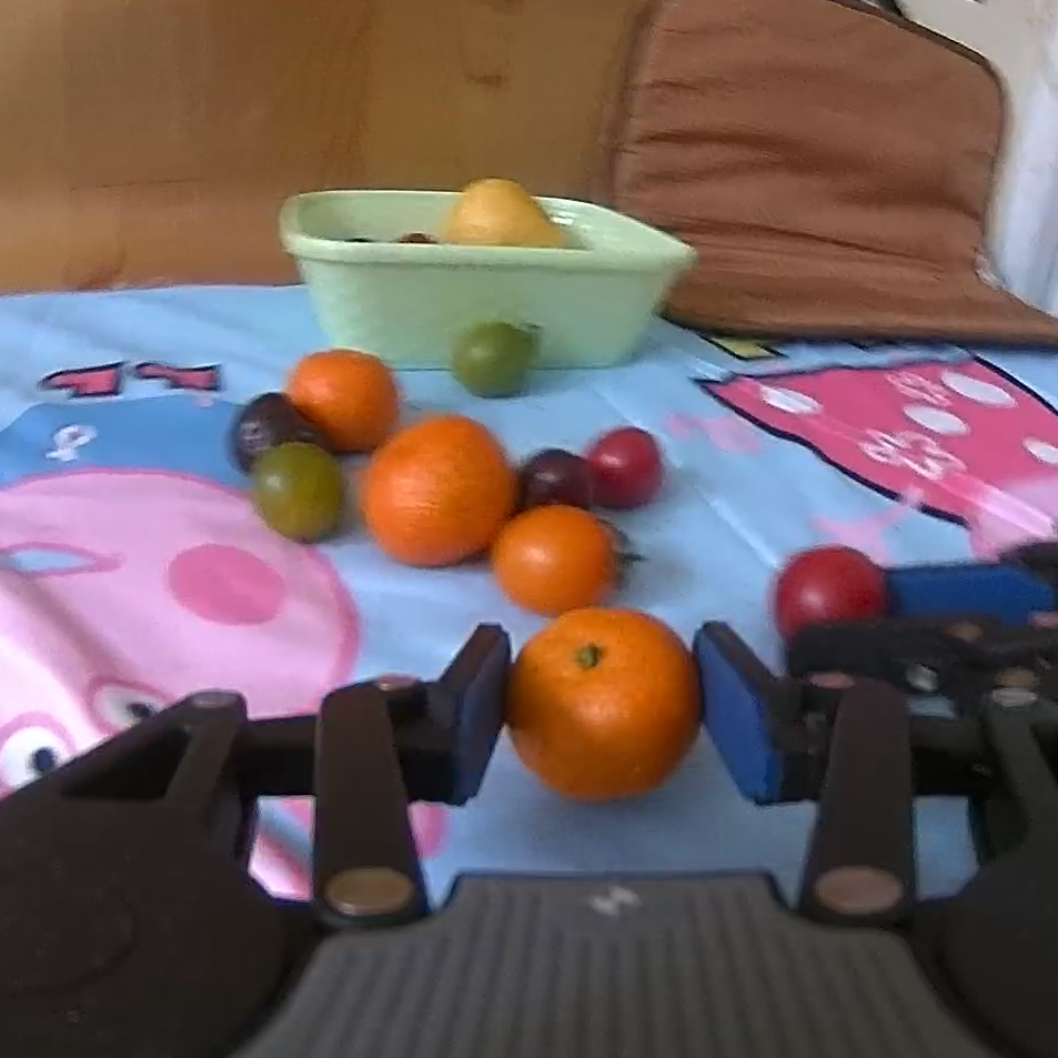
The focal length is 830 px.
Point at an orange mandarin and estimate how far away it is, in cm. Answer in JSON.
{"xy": [605, 705], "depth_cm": 13.3}
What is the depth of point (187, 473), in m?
0.230
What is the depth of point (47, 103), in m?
0.352
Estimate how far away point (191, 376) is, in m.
0.292
